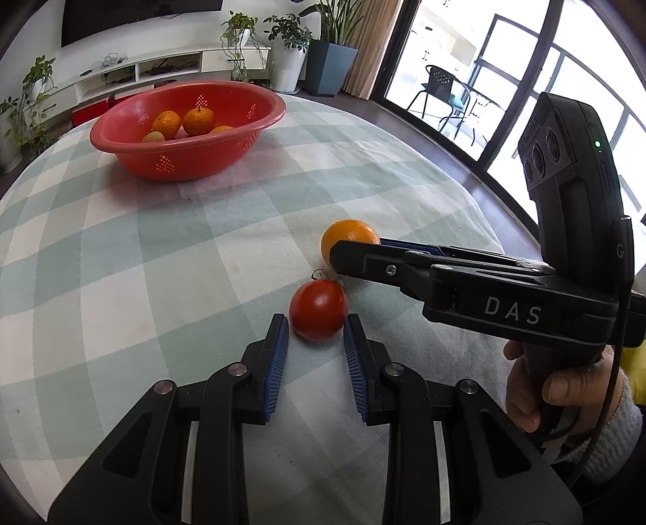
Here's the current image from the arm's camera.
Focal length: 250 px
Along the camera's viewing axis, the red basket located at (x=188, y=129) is 230 mm out.
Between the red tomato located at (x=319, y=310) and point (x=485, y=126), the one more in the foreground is the red tomato located at (x=319, y=310).
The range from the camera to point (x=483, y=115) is 2175 mm.
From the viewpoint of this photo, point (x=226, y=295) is 141 mm away.
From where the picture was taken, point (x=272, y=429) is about 101 mm away.
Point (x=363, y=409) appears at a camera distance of 71 mm.
